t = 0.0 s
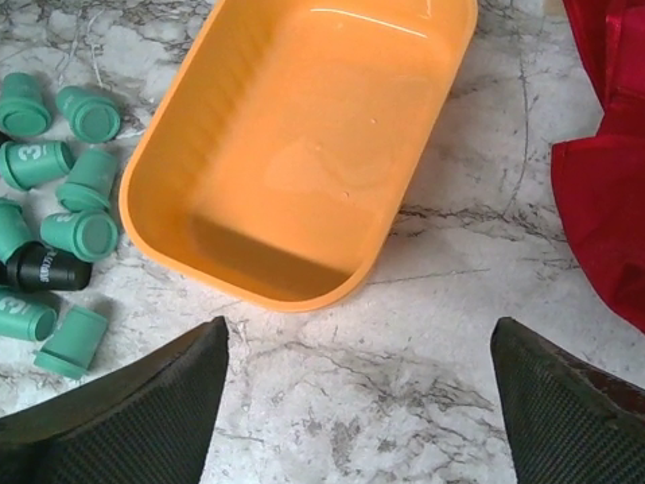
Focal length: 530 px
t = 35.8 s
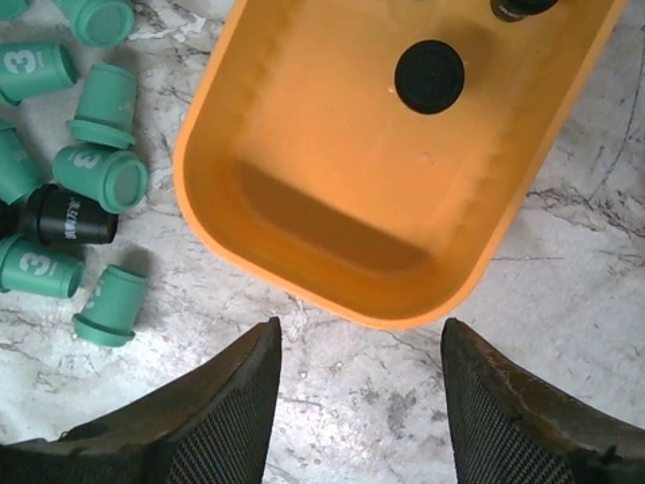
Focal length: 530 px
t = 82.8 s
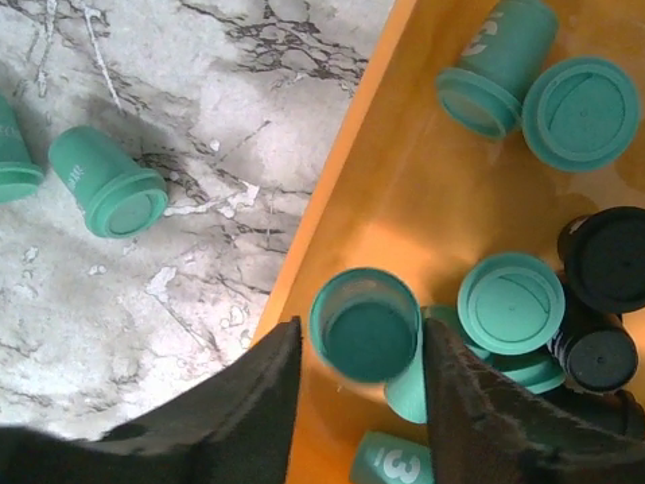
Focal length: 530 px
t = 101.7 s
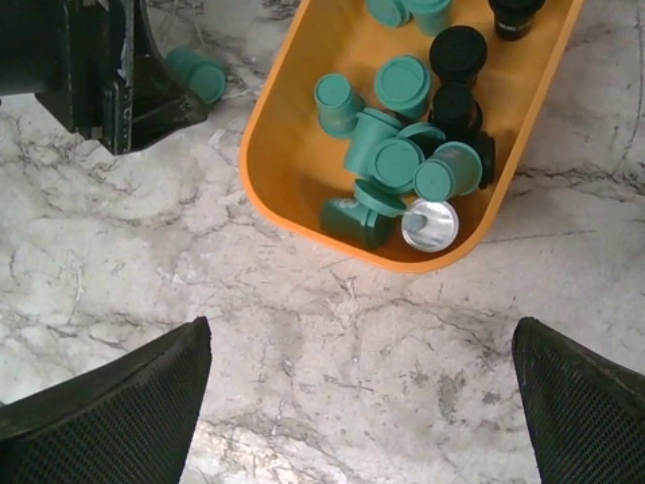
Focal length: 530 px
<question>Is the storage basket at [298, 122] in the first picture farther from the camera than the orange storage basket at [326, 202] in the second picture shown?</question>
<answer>Yes</answer>
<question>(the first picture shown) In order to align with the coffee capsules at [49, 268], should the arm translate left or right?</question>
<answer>Left</answer>
